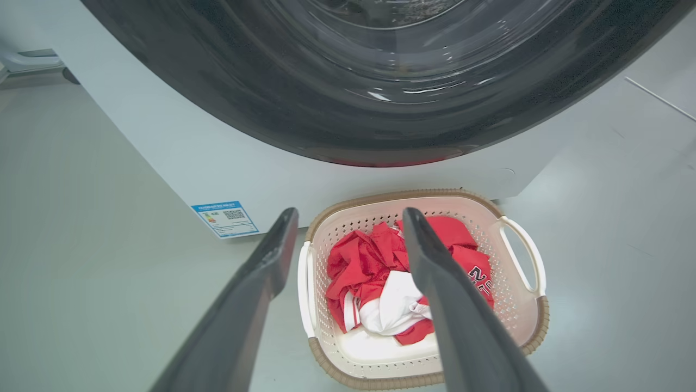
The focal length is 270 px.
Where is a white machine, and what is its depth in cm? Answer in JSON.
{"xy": [237, 177], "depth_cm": 35.3}
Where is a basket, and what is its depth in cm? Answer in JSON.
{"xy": [361, 357], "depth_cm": 38.2}
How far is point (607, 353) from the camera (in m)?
0.432
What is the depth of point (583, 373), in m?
0.414
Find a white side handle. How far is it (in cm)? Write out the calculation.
Position in the image: (305, 260)
Endpoints: (304, 242), (306, 333)
Span in pixels = √((306 - 304)² + (333 - 242)²) = 91 px
Physical span ≈ 10.9 cm
Depth = focal length · physical span / span in pixels = 270 · 10.9 / 91 = 32.3 cm
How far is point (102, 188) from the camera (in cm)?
57.3
